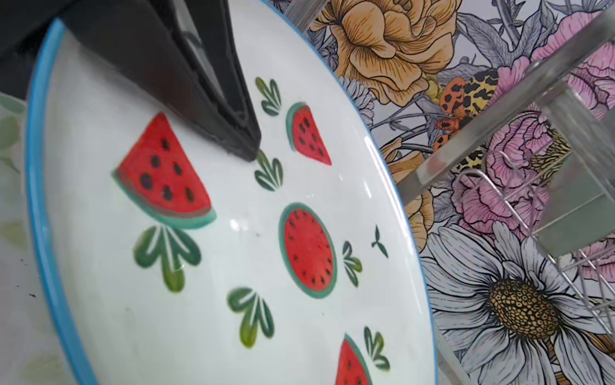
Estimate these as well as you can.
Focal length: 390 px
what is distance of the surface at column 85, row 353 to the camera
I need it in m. 0.069 metres
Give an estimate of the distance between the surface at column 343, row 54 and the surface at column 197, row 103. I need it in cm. 70.0 centimetres
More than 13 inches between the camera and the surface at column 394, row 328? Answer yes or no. no
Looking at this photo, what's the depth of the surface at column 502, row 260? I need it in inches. 25.2 inches
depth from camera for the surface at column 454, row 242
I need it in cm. 68.0 centimetres
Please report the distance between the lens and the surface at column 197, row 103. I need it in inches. 4.7 inches
